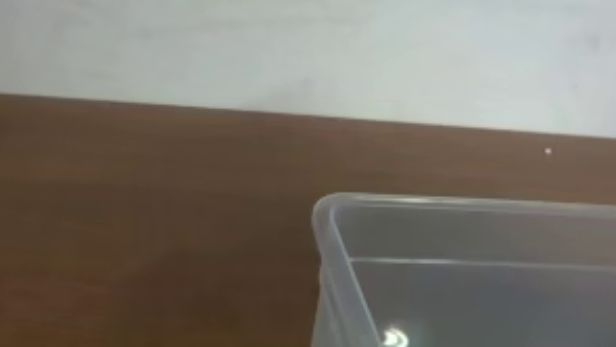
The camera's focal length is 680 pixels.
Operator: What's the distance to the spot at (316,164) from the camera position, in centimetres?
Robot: ~56.4 cm
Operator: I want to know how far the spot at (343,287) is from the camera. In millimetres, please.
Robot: ~259 mm
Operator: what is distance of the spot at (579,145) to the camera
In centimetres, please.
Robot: ~69.4 cm
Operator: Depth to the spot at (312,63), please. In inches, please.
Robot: ~24.7 in
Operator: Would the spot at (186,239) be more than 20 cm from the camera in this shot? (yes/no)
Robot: yes
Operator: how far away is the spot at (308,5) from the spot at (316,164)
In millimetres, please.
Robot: ~146 mm
